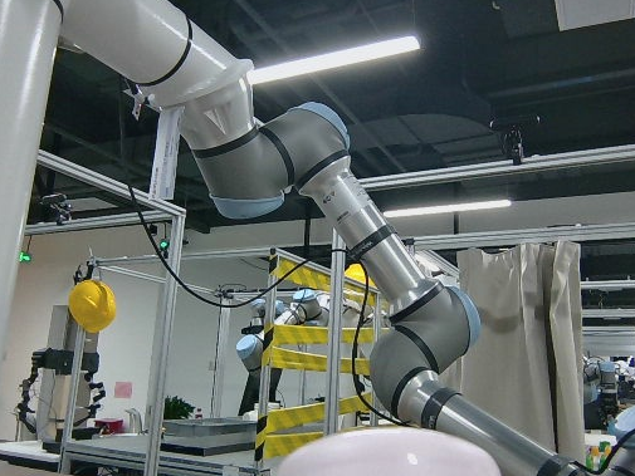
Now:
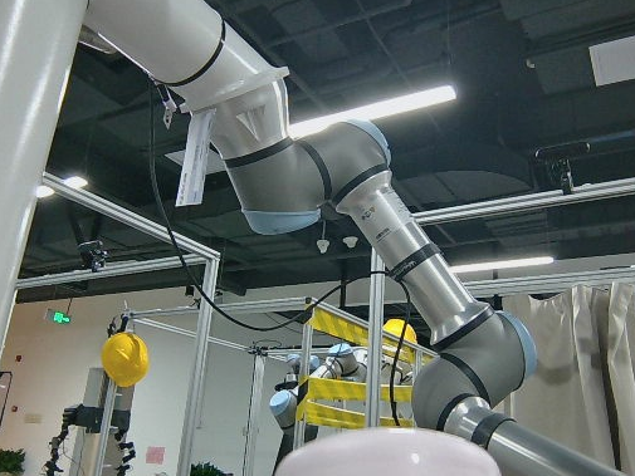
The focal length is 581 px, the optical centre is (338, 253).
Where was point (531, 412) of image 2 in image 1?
[479, 358]
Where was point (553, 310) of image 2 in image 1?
[504, 265]
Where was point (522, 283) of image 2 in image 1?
[476, 238]
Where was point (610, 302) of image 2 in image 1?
[555, 259]
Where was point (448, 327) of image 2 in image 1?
[403, 301]
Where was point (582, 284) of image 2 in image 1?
[530, 242]
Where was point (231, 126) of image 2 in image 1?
[200, 120]
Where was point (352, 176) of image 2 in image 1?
[314, 163]
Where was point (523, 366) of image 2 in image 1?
[468, 337]
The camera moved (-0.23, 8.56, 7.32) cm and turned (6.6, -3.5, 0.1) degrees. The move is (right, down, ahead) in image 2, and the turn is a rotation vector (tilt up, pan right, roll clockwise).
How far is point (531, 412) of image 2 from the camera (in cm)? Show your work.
Match in image 1: (479, 358)
Lens distortion: small
With the camera's turn undone = (479, 358) rotated by (-6.6, 3.5, -0.1) degrees = (522, 431)
Shift in y = 431 - 412 = 19 px
Pixels from centre = 431 - 253 = 178 px
Depth = (focal length · move down - pixels from centre · move ahead) / shift = (581 · 8.56 - 178 · 7.32) / 19 = (4973.36 - 1302.96) / 19 = 3670.4 / 19 = 193.2 cm
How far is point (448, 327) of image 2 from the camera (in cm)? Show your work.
Match in image 1: (403, 301)
Lens distortion: small
With the camera's turn undone = (403, 301) rotated by (-6.6, 3.5, -0.1) degrees = (441, 370)
Shift in y = 370 - 327 = 43 px
Pixels from centre = 370 - 253 = 117 px
Depth = (focal length · move down - pixels from centre · move ahead) / shift = (581 · 8.56 - 117 · 7.32) / 43 = (4973.36 - 856.44) / 43 = 4116.92 / 43 = 95.7 cm
